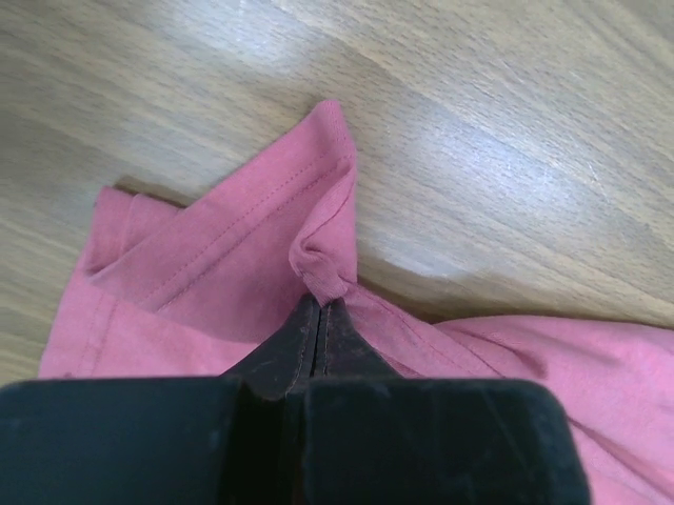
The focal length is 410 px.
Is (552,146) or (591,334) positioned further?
(591,334)

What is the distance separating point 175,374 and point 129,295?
39 mm

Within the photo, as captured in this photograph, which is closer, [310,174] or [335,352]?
[335,352]

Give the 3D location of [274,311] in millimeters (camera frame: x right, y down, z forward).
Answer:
(-25, 20, 155)

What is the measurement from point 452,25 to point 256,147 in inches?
3.00

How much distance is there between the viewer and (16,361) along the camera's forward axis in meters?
0.168

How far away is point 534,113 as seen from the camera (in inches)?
5.70

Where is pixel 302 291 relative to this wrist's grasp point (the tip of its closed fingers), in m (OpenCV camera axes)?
(-0.008, -0.004, 0.004)

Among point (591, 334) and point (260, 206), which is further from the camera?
point (591, 334)

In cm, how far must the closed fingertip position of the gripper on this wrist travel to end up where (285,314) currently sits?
1.6

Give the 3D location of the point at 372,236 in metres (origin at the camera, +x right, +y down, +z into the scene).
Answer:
(0.012, -0.009, 0.158)

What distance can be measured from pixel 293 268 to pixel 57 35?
10.3 centimetres

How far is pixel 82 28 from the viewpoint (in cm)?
12.6

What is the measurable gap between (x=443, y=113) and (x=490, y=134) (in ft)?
0.062

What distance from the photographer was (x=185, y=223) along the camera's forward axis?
0.145m

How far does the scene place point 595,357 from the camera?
6.83 inches

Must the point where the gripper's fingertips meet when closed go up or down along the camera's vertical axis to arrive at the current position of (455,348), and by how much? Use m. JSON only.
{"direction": "down", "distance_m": 0.019}

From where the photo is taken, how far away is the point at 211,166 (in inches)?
5.68

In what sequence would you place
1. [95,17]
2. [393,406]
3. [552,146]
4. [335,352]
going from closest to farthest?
[393,406]
[335,352]
[95,17]
[552,146]

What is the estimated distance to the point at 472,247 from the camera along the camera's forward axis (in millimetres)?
163

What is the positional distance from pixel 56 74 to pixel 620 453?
27.9cm

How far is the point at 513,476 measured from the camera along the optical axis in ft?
0.098

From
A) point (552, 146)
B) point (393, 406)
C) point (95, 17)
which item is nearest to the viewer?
point (393, 406)

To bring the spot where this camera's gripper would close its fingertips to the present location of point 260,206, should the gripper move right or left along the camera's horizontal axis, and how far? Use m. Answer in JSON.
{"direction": "left", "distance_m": 0.022}

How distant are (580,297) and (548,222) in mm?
40

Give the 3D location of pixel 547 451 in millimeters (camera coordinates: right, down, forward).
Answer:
(16, 15, 31)

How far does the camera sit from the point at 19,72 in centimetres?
13.0
